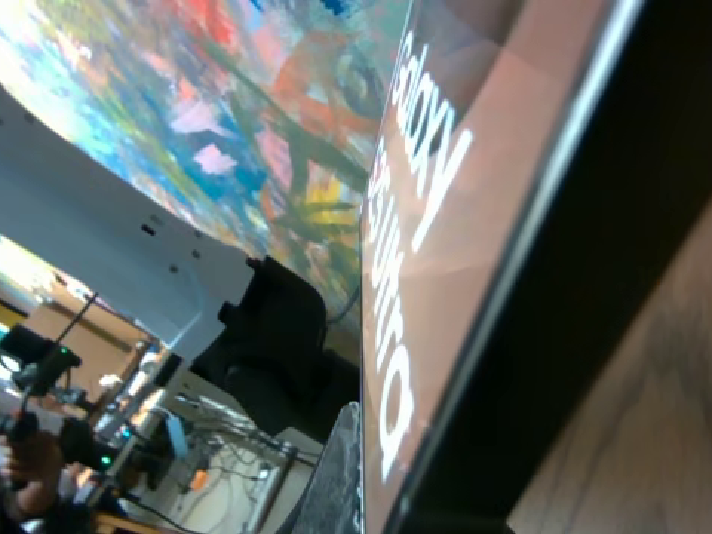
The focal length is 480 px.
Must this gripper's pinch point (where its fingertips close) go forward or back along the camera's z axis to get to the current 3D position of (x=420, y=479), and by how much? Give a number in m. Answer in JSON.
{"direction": "back", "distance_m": 0.036}

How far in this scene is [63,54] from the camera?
3.905ft

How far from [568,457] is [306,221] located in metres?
1.145

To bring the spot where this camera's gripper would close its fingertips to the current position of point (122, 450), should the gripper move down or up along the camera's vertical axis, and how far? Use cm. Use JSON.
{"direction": "down", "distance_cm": 45.1}

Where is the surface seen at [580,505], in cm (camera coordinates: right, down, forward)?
(10.8, 11.4, 22.6)

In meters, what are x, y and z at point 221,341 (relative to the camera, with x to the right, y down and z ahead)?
(-0.081, 0.046, 0.296)

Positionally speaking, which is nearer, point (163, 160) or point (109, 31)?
point (109, 31)

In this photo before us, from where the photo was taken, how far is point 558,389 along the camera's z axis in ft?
0.178

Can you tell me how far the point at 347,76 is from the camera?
88.3 centimetres

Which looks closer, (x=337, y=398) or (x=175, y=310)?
(x=175, y=310)

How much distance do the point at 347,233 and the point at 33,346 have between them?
769mm

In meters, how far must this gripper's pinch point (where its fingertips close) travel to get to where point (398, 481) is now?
0.035

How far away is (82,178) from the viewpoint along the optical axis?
27.2cm

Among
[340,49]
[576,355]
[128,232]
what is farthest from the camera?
[340,49]

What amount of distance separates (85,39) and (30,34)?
19.9 centimetres

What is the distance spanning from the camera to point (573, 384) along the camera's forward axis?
0.054 meters

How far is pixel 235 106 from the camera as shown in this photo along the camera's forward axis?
1.075m

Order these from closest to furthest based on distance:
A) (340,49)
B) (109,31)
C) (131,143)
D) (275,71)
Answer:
1. (340,49)
2. (275,71)
3. (109,31)
4. (131,143)

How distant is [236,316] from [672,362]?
242 millimetres

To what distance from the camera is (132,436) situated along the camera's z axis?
1.313 meters

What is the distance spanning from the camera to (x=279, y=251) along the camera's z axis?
1539mm

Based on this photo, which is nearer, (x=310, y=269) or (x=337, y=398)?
(x=337, y=398)

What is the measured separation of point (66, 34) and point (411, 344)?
136.7cm

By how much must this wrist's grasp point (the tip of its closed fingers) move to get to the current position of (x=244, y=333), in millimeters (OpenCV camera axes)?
(-73, 7, 210)

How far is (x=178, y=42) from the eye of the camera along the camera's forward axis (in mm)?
989

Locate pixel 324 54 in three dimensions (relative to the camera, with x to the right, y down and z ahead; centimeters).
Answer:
(-5.7, -38.3, 86.5)

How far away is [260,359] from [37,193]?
0.500 ft
